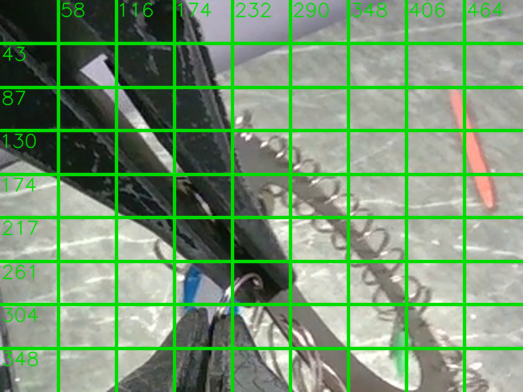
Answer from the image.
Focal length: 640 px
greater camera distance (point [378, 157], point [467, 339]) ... point [378, 157]
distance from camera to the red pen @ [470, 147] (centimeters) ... 56.2
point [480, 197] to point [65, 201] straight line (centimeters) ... 38.2
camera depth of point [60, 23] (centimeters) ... 11.7
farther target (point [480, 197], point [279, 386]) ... point [480, 197]
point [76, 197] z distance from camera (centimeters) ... 61.7
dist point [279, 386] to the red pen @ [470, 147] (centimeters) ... 50.5
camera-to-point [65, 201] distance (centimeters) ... 61.7
